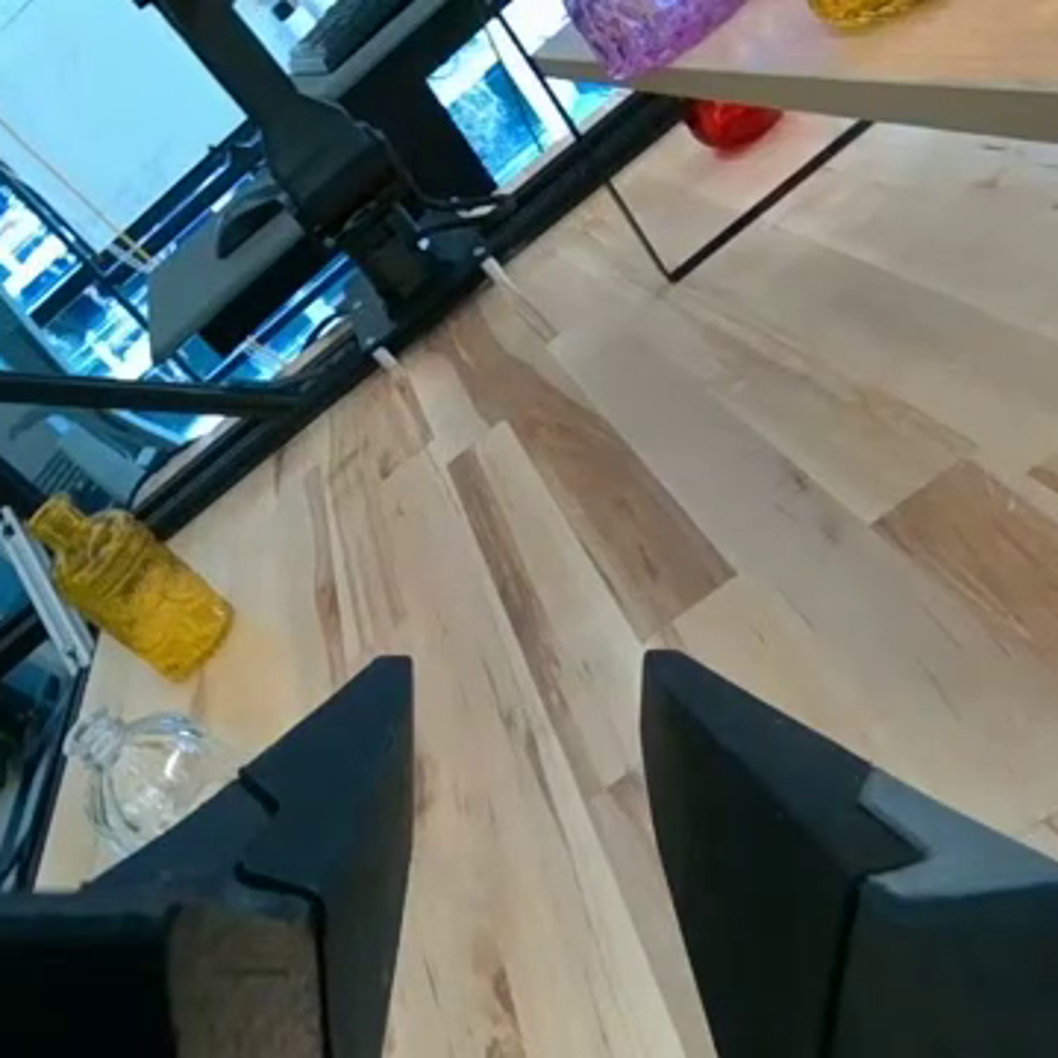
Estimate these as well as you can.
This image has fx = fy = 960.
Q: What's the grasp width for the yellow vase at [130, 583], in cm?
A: 6.1
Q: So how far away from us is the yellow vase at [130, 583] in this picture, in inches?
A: 22.4
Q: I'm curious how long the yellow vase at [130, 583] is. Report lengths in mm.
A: 134
